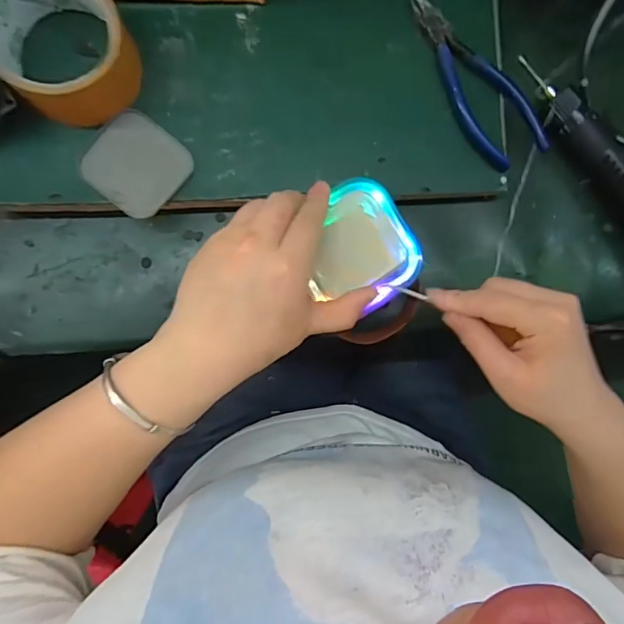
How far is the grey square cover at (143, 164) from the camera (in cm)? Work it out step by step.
Endpoints: (103, 128), (178, 190)
Real size ≈ 7.4 cm
Apparent size = √((178 − 103)² + (190 − 128)²) = 97 px
Focal length ≈ 470 px
Depth = focal length × real size ÷ apparent size = 470 × 7.4 ÷ 97 = 35.9 cm
